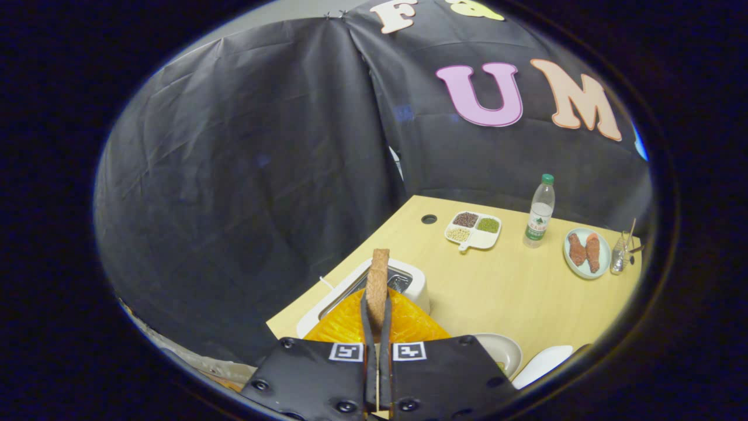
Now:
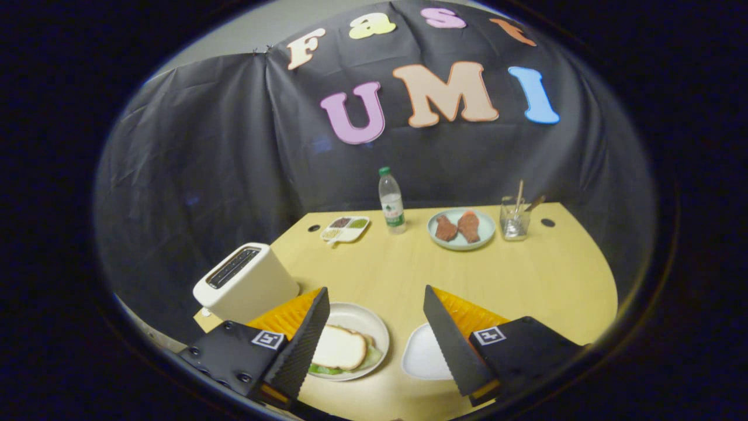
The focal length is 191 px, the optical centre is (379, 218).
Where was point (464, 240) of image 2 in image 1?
[588, 266]
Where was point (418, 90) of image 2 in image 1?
[560, 88]
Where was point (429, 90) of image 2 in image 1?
[571, 92]
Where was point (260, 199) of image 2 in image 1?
[357, 174]
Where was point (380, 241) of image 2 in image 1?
[514, 254]
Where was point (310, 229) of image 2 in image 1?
[423, 219]
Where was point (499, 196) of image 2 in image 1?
[610, 220]
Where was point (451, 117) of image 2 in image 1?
[590, 126]
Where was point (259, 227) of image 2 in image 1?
[355, 206]
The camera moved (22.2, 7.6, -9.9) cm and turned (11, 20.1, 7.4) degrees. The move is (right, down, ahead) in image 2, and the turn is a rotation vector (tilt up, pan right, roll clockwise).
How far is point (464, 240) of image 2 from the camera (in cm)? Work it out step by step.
In image 1: (588, 266)
Lens distortion: too large to triangulate
Depth ~ 50.2 cm
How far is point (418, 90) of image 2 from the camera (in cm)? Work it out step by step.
In image 1: (560, 88)
Lens distortion: too large to triangulate
Depth ~ 51.5 cm
